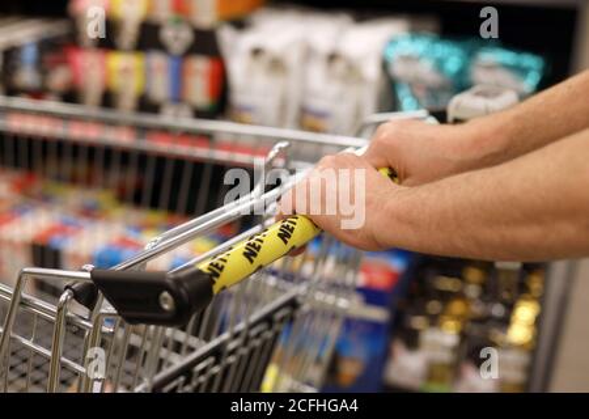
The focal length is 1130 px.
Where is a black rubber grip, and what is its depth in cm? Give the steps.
Location: (155, 295)
Edge pixels: (98, 288), (211, 299)
Size in pixels = √((211 - 98)² + (299 - 288)²) = 114 px
Real size ≈ 11.0 cm
Distance = focal length · real size / size in pixels = 1130 · 11.0 / 114 = 109.0 cm
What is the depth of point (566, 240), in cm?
113.3
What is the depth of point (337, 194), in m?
1.280
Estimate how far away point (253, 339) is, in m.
1.548
